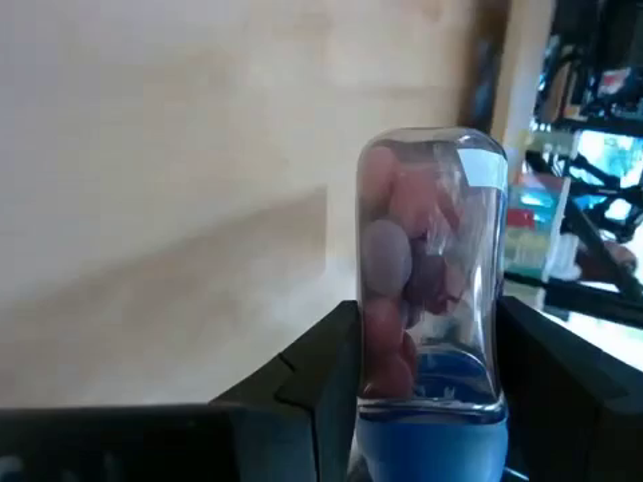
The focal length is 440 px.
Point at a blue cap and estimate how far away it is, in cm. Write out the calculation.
Location: (433, 449)
Opposite edges: (361, 449), (507, 447)
Apparent size = √((507 − 361)² + (449 − 447)²) = 146 px
True size ≈ 3.1 cm
Distance = focal length × true size ÷ apparent size = 440 × 3.1 ÷ 146 = 9.3 cm
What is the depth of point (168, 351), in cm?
13.8
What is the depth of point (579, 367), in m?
0.069
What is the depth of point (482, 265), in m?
0.091
